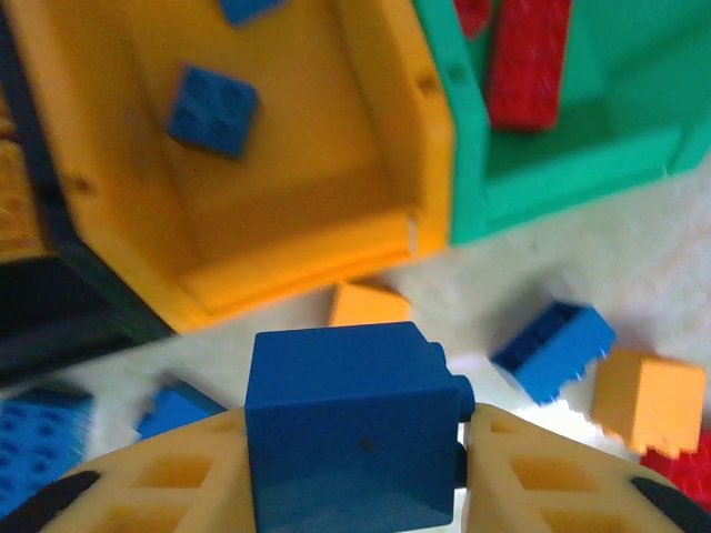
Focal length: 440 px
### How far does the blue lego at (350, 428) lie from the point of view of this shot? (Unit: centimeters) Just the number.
7.9

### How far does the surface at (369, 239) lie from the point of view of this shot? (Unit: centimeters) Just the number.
17.7

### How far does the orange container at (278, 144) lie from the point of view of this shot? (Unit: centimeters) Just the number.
21.2

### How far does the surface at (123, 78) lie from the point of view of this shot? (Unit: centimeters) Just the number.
18.0

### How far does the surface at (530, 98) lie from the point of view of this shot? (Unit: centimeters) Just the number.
19.9

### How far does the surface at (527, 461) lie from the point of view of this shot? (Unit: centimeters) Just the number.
7.1

